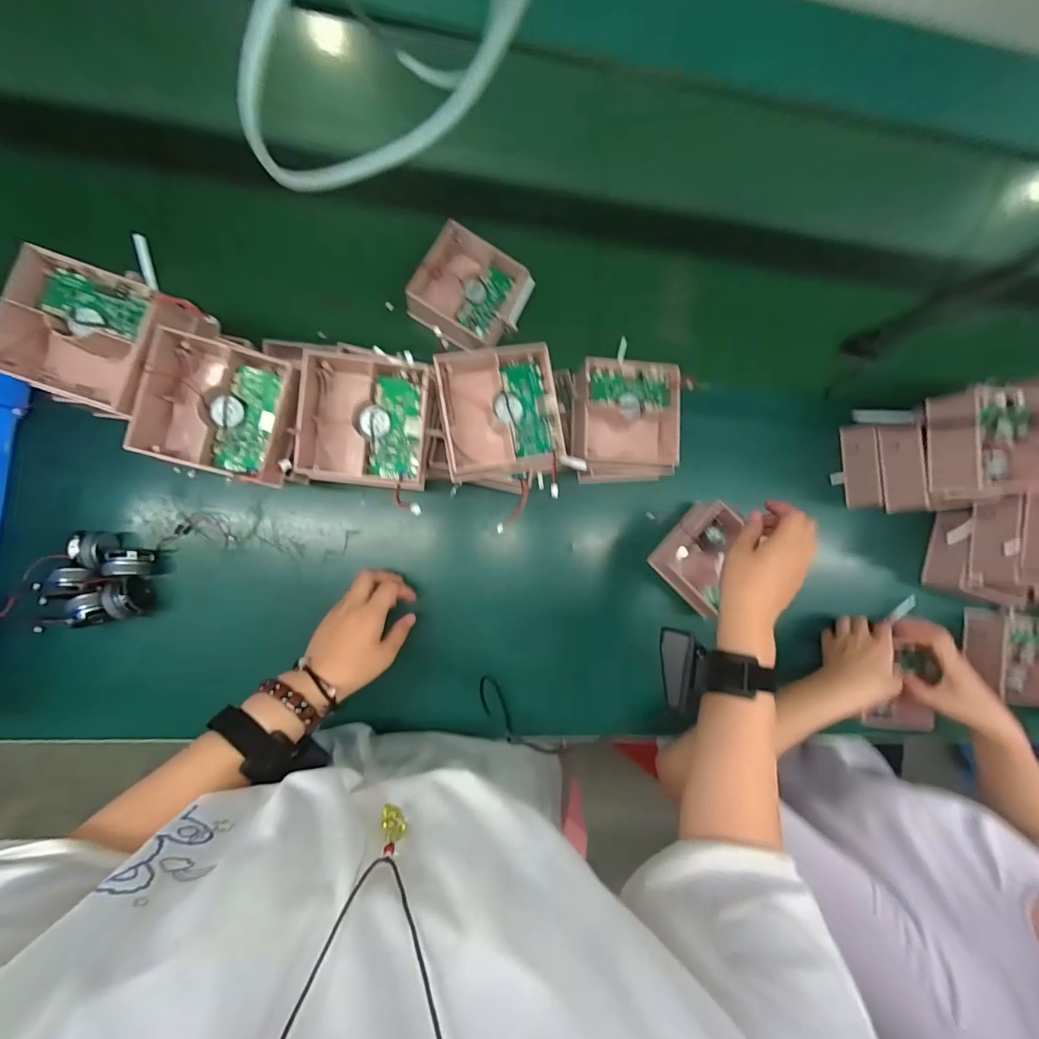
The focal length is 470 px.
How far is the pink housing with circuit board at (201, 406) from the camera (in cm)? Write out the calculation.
Edge pixels: (138, 386), (294, 425)
Actual size ≈ 13.4 cm
Apparent size = sqrt((294 - 138)^2 + (425 - 386)^2) = 161 px
Distance from the camera = focal length * actual size / apparent size = 470 * 13.4 / 161 = 39.1 cm
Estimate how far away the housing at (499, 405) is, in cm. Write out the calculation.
Edge pixels: (491, 348), (509, 480)
Actual size ≈ 12.4 cm
Apparent size = sqrt((509 - 491)^2 + (480 - 348)^2) = 133 px
Distance from the camera = focal length * actual size / apparent size = 470 * 12.4 / 133 = 43.8 cm
